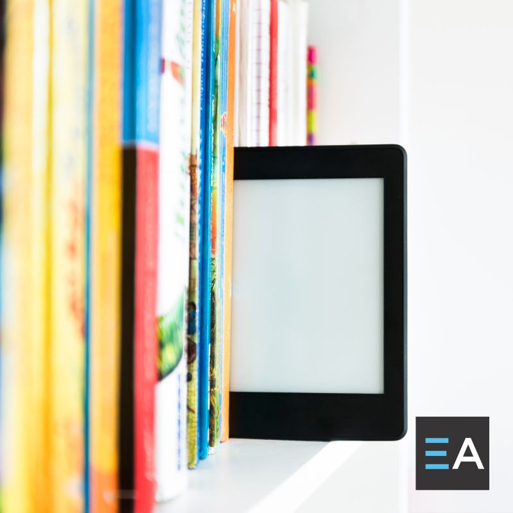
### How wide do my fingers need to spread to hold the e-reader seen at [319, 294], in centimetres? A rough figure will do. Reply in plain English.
Side to side, the width of the e-reader seen at [319, 294] is about 10 cm.

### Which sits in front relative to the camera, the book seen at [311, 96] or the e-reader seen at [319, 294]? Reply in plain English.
Weighing the book seen at [311, 96] against the e-reader seen at [319, 294] for camera distance, the nearer is the e-reader.

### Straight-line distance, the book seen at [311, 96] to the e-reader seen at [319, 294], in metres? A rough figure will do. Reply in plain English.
The distance separating the book seen at [311, 96] and the e-reader seen at [319, 294] is roughly 0.30 m.

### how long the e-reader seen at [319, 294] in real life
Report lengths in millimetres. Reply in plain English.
The longest visible dimension of the e-reader seen at [319, 294] is 162 mm.

